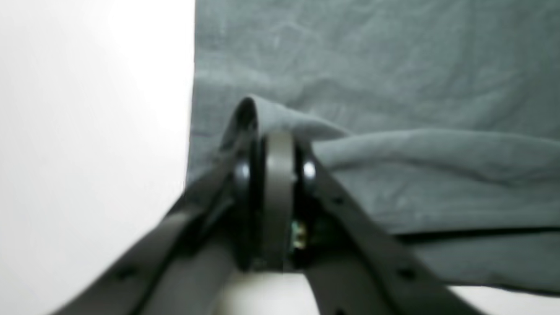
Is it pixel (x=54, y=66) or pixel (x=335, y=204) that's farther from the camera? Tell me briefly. Pixel (x=54, y=66), by depth.
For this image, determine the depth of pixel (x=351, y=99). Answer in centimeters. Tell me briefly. 19.4 cm.
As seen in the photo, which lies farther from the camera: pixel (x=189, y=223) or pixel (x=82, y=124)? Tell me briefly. pixel (x=82, y=124)
